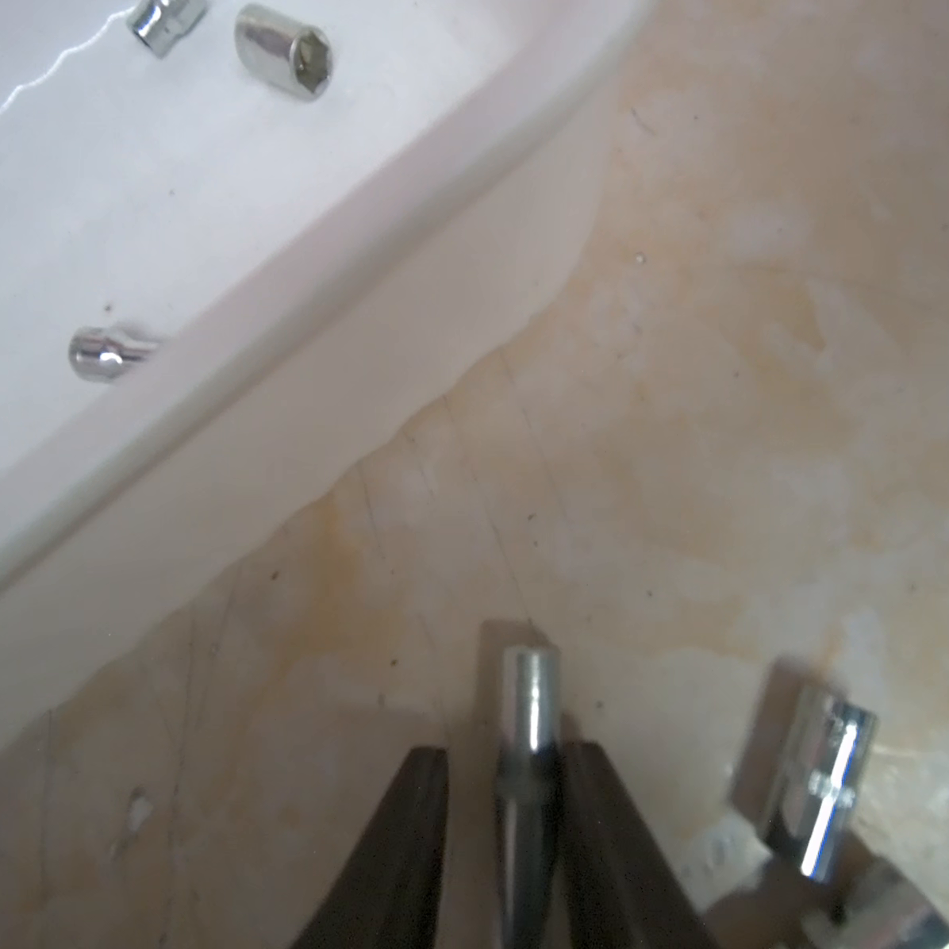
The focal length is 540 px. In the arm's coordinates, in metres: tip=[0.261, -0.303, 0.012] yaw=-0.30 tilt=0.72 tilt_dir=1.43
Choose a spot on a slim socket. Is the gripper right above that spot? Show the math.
Slim socket: at (527, 701)
Going straight down, the gripper lands at: (498, 771)
Error right in the image ≈ 0.006 m
Error up in the image ≈ 0.012 m
Image right, in the arm's axes = (cos(yaw), sin(yaw)) = (cos(-0.30), sin(-0.30)) = (0.955, -0.296)
Image up, in the arm's axes = (-sin(yaw), cos(yaw)) = (0.296, 0.955)
Move = error right × image right + error up × image up = 0.006 × (0.955, -0.296) + 0.012 × (0.296, 0.955) = (0.009, 0.010) m
Goal = tip + move = (0.261, -0.303) + (0.009, 0.010) = (0.270, -0.293) m
Length of the move = √(0.009² + 0.010²) = 0.013 m
Lined up (within 0.02 m)? 0.013 < 0.02, so yes
